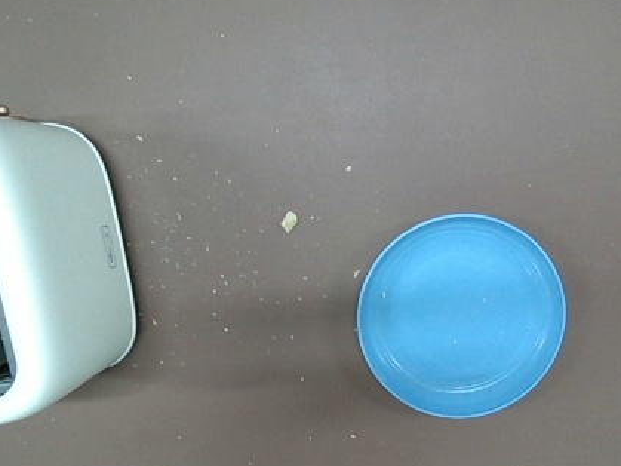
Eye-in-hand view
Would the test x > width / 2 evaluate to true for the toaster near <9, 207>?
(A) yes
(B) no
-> B
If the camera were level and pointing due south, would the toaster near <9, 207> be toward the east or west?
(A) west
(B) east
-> B
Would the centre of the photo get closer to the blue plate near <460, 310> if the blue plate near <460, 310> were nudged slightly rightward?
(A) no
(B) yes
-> A
